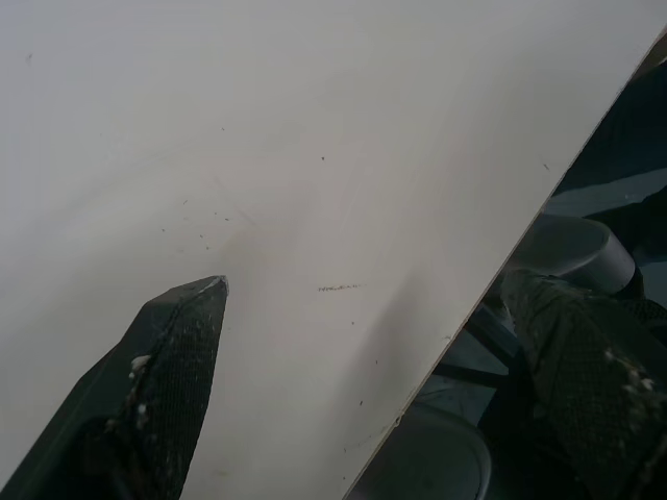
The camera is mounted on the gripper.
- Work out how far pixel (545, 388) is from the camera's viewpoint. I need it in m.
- Approximately 0.083 m.
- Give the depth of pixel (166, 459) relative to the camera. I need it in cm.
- Its depth is about 6.6 cm.
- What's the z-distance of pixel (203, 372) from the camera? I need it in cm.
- Looks like 8.4 cm.
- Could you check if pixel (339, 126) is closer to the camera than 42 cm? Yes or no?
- yes
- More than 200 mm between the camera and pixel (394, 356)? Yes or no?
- no
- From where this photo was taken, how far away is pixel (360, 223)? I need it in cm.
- About 15.8 cm.
